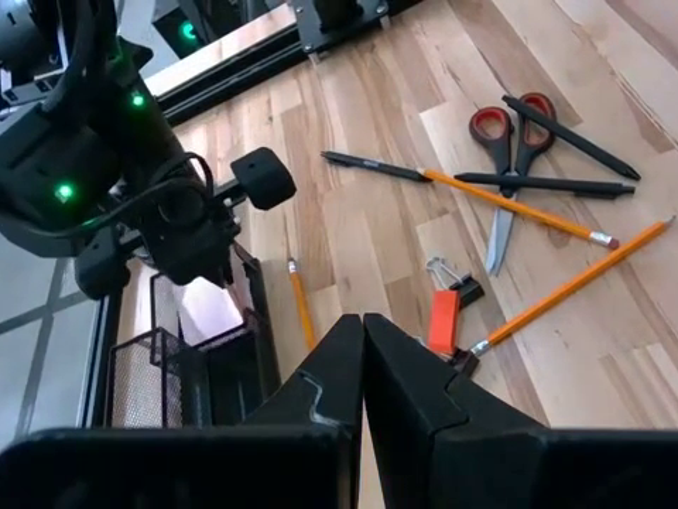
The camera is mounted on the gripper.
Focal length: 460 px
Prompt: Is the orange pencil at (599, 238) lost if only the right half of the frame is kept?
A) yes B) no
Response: B

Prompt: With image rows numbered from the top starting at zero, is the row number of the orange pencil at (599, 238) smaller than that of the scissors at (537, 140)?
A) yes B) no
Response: B

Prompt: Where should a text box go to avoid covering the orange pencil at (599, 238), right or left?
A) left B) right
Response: A

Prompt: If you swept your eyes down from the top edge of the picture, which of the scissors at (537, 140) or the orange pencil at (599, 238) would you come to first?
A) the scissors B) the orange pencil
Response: A

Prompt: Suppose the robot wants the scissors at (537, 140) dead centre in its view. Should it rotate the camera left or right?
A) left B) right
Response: B

